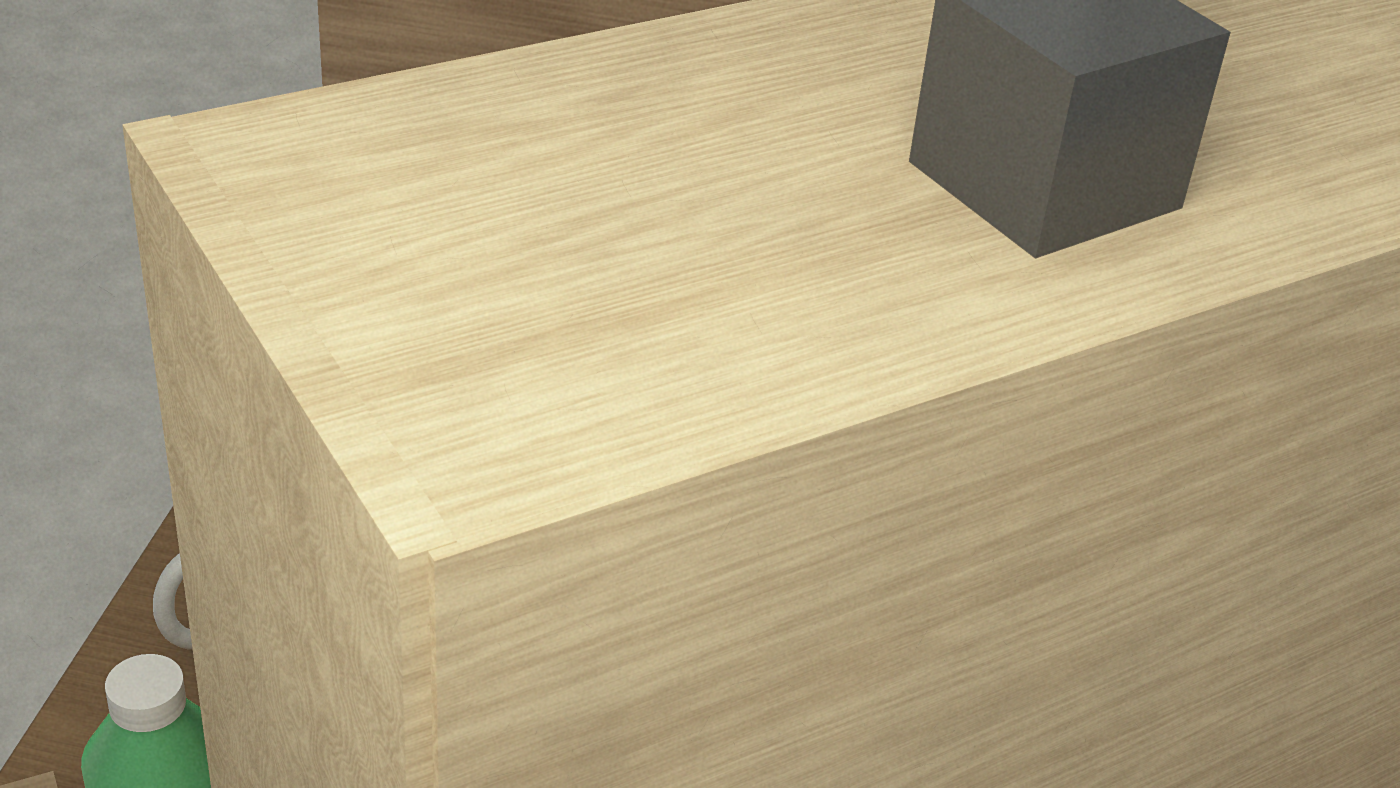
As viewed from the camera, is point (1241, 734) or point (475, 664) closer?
point (475, 664)

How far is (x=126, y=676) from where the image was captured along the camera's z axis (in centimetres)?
75.2

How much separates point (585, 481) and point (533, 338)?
0.06 meters

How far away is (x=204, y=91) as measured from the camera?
8.951ft

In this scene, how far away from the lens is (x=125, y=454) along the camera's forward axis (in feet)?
6.88

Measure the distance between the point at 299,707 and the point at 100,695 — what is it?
41.2 cm

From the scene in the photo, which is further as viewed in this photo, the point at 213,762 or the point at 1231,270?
the point at 213,762

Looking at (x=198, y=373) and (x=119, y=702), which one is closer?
(x=198, y=373)

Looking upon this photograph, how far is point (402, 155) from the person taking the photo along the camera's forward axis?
1.844ft

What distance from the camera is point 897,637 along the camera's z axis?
545 mm

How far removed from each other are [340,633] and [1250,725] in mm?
372

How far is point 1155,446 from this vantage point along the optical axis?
21.91 inches

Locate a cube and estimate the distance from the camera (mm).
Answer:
(1065, 112), 514 mm

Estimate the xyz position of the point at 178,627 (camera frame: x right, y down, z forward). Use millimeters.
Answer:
(-253, 113, 913)

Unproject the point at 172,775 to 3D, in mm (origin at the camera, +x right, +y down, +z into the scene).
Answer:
(-212, 153, 756)

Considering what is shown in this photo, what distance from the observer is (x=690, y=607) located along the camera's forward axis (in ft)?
1.59

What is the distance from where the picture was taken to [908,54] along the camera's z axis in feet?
2.09

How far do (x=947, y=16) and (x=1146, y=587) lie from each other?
0.638 feet
